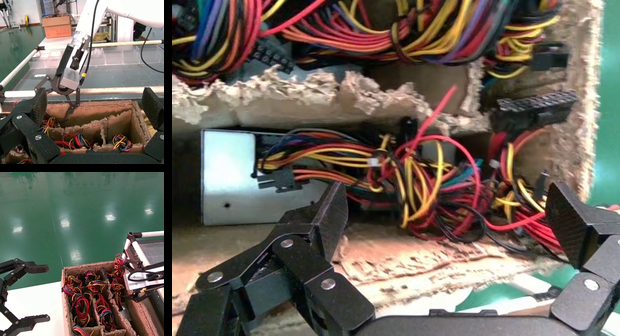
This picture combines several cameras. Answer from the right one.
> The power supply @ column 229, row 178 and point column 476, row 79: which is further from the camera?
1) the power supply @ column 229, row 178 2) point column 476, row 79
1) the power supply @ column 229, row 178
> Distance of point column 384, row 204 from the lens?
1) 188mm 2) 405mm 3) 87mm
1) 188mm
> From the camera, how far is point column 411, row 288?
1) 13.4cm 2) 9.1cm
1) 13.4cm
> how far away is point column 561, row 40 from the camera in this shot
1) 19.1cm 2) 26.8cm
1) 19.1cm
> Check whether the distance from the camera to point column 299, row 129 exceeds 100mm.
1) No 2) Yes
2) Yes
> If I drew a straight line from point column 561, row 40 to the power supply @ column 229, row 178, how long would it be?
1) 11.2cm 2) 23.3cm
2) 23.3cm
